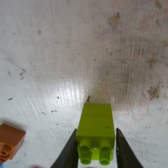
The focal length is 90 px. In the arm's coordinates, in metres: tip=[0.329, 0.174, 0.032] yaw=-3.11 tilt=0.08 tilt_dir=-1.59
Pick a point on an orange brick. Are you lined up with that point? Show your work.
Orange brick: at (6, 139)
Where the gripper would land: (98, 135)
Offset right in the image ≈ -0.114 m
Offset up in the image ≈ -0.021 m
Image right, in the arm's axes = (cos(yaw), sin(yaw)) = (cos(-3.11), sin(-3.11)) = (-1.000, -0.032)
Image up, in the arm's axes = (-sin(yaw), cos(yaw)) = (0.032, -1.000)
Move = offset right × image right + offset up × image up = -0.114 × (-1.000, -0.032) + (-0.021) × (0.032, -1.000) = (0.113, 0.025) m
Target = tip + move = (0.329, 0.174) + (0.113, 0.025) = (0.442, 0.199) m
Distance to move = √(0.113² + 0.025²) = 0.116 m
Lined up (within 0.02 m)? 0.116 ≥ 0.02, so no
